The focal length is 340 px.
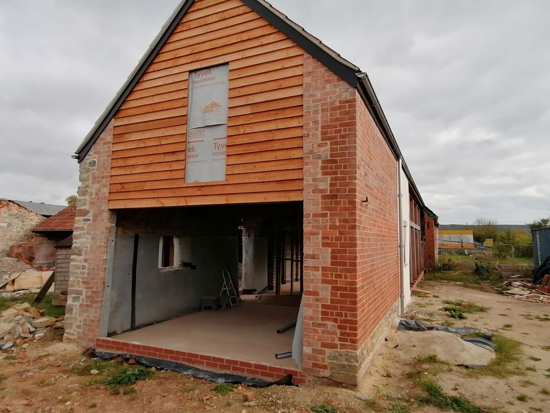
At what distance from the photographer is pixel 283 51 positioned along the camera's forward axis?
530 cm

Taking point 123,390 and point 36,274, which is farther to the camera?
point 36,274

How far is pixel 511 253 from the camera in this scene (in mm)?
26667

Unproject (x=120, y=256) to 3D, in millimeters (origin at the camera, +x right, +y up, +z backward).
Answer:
(-3021, -974, -6907)

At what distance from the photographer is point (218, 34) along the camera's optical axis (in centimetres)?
601

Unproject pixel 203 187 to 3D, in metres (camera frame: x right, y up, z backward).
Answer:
(-1.18, 0.33, -5.74)

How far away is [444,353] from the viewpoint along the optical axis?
18.6ft

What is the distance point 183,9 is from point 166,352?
6.07 meters

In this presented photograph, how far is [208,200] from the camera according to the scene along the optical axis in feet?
18.6

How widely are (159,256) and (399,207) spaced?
627 cm

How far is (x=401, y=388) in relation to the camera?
4.68 m

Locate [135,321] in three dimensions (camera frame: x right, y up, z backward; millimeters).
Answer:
(-2877, -2364, -7306)

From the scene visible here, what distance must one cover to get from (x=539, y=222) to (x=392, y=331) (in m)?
37.0

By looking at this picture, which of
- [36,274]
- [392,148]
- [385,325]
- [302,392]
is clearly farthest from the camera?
[36,274]

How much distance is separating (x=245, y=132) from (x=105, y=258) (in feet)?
11.9

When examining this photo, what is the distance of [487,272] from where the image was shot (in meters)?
17.9

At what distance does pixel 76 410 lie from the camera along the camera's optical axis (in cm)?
435

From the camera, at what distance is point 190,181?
19.3 ft

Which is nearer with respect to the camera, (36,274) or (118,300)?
(118,300)

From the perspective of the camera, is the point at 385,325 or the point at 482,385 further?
the point at 385,325

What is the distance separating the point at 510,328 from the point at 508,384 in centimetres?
393

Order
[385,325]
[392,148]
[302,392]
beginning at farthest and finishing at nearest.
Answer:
[392,148], [385,325], [302,392]

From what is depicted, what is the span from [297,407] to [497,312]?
8.57 meters
